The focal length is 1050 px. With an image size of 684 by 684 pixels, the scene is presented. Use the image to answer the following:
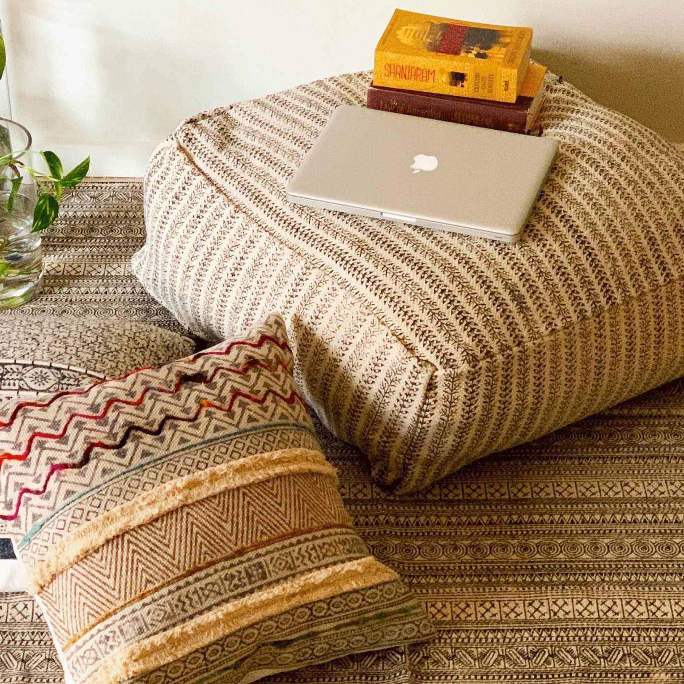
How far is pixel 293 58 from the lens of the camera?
179 cm

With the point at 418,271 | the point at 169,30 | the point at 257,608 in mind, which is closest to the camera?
the point at 257,608

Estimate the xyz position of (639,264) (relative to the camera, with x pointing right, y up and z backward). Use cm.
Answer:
(38, 10, -133)

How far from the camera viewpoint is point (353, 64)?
181 cm

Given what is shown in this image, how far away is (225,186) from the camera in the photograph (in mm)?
1429

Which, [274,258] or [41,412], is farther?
[274,258]

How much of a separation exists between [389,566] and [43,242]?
890 mm

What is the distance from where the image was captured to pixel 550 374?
1280mm

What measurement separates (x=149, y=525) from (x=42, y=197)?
70 centimetres

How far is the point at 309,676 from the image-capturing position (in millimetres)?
1166

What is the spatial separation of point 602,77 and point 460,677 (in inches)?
43.6

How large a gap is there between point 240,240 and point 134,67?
0.59m

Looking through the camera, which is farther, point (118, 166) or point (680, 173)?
point (118, 166)

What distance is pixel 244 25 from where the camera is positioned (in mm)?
1750

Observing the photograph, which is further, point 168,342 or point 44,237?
point 44,237

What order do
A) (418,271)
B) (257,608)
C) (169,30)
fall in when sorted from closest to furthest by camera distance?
1. (257,608)
2. (418,271)
3. (169,30)

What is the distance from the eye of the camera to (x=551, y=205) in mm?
1344

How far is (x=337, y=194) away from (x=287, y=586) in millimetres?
526

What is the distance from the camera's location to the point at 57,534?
1057 mm

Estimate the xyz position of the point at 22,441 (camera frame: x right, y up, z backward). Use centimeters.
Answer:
(-33, -10, -111)

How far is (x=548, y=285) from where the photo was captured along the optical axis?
1.27 meters

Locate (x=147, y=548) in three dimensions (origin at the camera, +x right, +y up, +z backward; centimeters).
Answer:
(-19, -20, -104)

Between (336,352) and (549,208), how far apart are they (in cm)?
33
